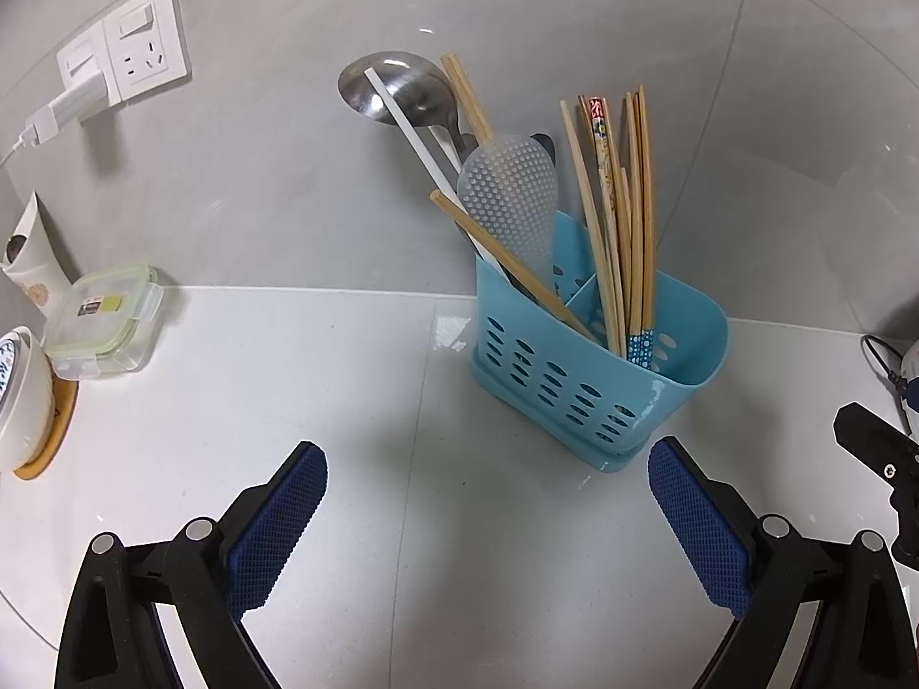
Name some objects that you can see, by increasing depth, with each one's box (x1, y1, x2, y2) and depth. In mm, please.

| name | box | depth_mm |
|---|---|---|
| metal ladle | [338, 51, 466, 160] | 174 |
| wooden chopstick | [440, 54, 494, 145] | 185 |
| wooden chopstick | [430, 189, 595, 341] | 196 |
| wooden chopstick | [579, 96, 627, 359] | 216 |
| wooden chopstick | [624, 93, 645, 336] | 227 |
| wooden chopstick | [602, 97, 632, 327] | 234 |
| wooden chopstick | [560, 101, 621, 355] | 239 |
| blue plastic utensil holder | [472, 212, 728, 472] | 241 |
| wooden chopstick | [636, 86, 656, 330] | 243 |

